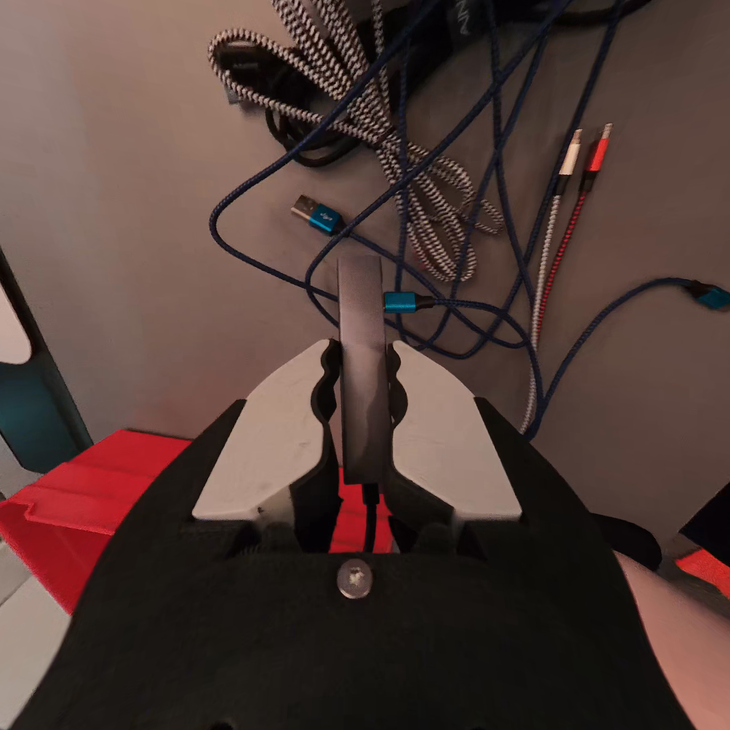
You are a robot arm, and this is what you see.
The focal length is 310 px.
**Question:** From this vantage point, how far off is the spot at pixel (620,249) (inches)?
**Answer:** 6.9 inches.

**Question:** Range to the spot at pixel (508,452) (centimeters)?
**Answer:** 7.6 centimeters.

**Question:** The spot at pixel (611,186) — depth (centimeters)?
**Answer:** 16.1 centimeters.

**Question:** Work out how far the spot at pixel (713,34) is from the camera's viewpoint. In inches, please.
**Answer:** 5.2 inches.

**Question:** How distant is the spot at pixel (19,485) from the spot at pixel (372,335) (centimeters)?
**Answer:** 53.9 centimeters.

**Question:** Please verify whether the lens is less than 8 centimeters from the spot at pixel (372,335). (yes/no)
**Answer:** No.

